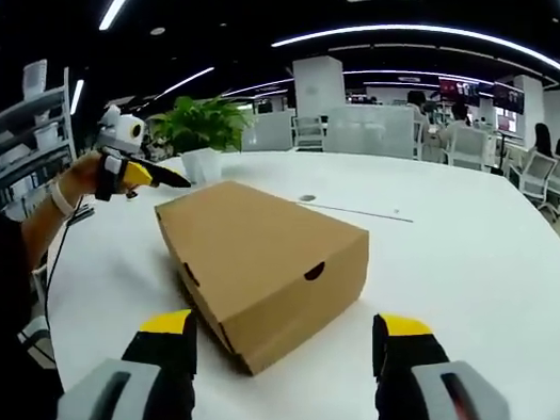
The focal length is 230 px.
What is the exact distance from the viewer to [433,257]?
281 mm

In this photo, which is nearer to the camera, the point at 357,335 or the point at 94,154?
the point at 357,335

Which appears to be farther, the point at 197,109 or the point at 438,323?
the point at 197,109

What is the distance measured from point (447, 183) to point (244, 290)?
2.313ft

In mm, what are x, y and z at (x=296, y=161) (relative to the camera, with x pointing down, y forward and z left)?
(-206, 938, -69)

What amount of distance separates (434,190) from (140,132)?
715mm

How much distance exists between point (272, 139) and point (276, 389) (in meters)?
1.90

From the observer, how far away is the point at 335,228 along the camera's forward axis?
21.2cm

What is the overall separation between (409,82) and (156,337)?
246.92 inches

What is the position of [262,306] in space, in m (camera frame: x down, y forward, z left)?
(0.064, 0.140, 0.011)

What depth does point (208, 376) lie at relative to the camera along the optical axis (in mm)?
162

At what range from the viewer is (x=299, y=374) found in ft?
0.54

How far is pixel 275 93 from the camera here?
5.04 m

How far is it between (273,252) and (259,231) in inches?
1.57

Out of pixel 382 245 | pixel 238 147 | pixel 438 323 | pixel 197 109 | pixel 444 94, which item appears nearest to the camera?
pixel 438 323

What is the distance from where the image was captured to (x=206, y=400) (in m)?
0.14

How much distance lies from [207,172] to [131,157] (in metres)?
0.46

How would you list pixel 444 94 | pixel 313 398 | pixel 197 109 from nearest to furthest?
pixel 313 398, pixel 197 109, pixel 444 94

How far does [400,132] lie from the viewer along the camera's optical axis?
0.91m

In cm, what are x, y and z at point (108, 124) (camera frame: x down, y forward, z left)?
(-14.6, 27.4, 28.6)

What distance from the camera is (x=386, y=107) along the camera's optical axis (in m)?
0.92

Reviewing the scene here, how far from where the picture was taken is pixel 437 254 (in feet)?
0.94

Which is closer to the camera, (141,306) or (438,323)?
(438,323)
